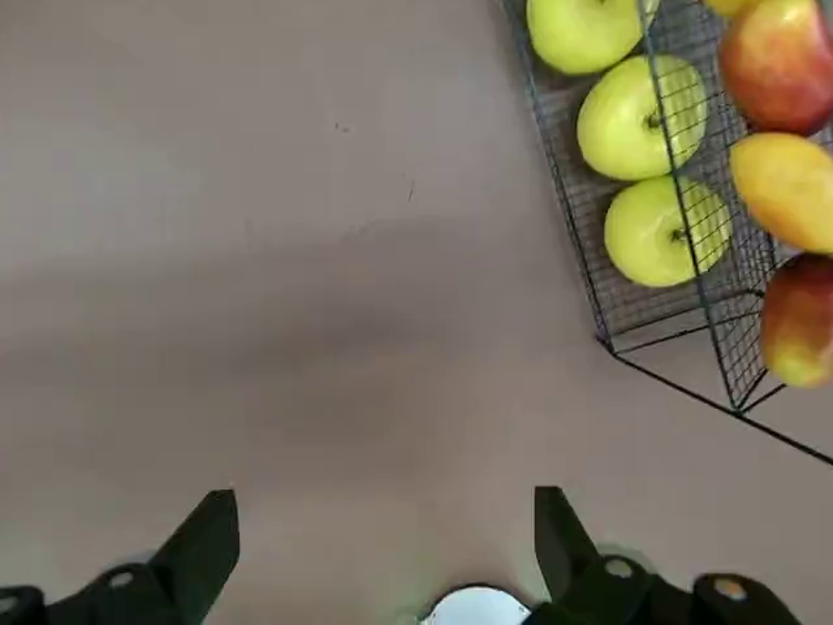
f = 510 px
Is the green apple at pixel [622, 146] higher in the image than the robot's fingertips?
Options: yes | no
yes
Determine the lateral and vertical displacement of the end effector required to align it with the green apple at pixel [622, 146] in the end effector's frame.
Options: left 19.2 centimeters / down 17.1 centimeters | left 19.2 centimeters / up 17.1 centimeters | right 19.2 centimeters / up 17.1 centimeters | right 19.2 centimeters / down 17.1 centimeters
right 19.2 centimeters / up 17.1 centimeters
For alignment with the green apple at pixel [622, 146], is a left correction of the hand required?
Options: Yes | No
No
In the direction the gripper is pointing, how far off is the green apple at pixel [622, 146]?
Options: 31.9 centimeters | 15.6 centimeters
31.9 centimeters
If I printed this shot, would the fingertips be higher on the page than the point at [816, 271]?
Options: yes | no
no
